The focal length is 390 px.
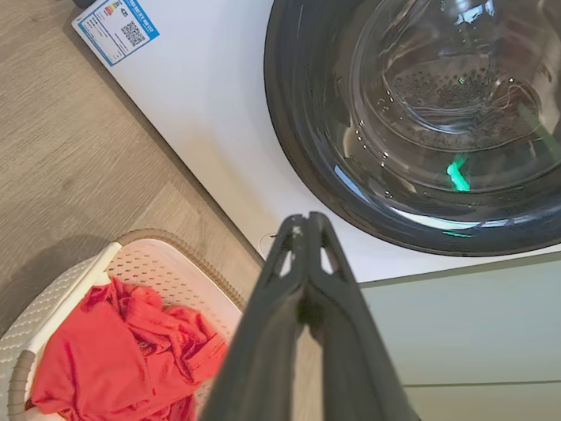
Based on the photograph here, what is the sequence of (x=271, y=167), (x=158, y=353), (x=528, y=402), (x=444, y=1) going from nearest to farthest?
(x=444, y=1) → (x=158, y=353) → (x=271, y=167) → (x=528, y=402)

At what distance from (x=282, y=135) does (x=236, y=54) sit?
11.8 cm

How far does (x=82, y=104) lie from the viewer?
561mm

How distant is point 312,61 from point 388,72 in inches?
3.84

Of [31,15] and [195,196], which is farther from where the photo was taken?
[195,196]

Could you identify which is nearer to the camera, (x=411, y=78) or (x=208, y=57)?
(x=411, y=78)

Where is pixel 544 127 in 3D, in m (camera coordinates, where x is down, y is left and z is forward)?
(-0.099, -0.317, 0.429)

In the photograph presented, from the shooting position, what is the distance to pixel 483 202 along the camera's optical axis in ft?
1.633

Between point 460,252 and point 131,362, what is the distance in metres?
0.441

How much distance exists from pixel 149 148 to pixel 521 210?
1.820ft

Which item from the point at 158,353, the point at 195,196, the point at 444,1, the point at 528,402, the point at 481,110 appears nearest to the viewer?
the point at 444,1

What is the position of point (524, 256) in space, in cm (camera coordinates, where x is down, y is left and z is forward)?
(7.4, -38.1, 57.9)

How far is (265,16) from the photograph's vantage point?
0.432 metres

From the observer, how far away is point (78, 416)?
16.49 inches

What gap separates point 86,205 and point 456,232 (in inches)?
19.81

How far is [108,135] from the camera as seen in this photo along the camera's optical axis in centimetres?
58.3

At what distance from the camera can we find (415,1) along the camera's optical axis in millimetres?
388

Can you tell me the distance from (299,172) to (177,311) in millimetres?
240

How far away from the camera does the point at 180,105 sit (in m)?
0.571

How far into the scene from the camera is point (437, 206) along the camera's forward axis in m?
0.518

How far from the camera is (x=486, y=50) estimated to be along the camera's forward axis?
1.317 ft

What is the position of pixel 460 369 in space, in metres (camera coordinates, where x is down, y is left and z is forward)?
(0.363, -0.412, 0.879)

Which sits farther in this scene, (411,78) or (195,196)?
(195,196)
